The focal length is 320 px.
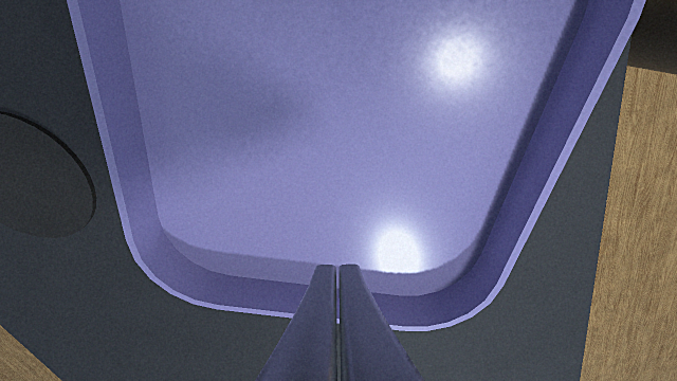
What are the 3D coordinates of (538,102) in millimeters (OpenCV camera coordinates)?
(122, -54, 195)

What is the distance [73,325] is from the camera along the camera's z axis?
31.8cm

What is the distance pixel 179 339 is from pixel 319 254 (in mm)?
186

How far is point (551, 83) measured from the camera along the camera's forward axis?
0.623ft

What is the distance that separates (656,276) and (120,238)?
1.92 metres

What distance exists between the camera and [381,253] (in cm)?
25.6

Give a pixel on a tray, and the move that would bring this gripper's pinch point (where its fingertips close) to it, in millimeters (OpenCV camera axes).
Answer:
(341, 140), offset (2, -58, 114)

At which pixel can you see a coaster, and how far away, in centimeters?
(41, 181), 23.5 centimeters

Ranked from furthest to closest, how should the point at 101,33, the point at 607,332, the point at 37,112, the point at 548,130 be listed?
1. the point at 607,332
2. the point at 37,112
3. the point at 548,130
4. the point at 101,33

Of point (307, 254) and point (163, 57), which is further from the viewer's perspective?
point (307, 254)

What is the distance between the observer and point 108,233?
0.855 feet

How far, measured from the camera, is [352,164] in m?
0.22

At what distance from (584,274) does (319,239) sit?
0.22 meters

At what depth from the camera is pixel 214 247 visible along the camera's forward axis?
25.9 cm

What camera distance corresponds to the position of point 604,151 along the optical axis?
21.2 cm

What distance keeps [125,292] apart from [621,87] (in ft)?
1.34

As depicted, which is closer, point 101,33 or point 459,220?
point 101,33

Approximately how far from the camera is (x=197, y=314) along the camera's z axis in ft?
1.00

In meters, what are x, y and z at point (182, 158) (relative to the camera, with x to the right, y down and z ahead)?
(-0.109, -0.022, 0.223)
